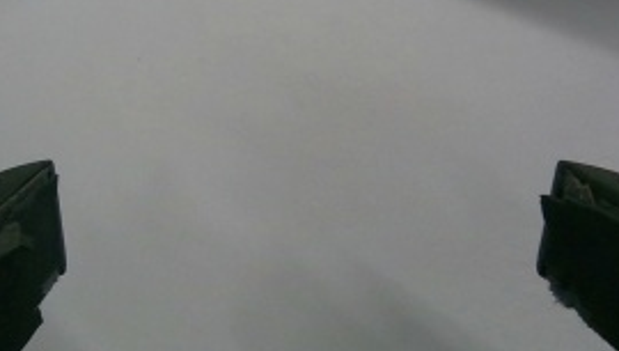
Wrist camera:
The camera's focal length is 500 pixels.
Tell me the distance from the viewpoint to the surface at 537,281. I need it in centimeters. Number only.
14.4

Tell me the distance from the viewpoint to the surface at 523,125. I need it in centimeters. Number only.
17.2

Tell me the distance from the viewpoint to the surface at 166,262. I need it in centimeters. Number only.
14.5

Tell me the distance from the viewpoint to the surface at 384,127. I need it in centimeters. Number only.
17.2

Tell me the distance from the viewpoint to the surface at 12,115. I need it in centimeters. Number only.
17.4

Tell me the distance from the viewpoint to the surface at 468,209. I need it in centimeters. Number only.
15.5

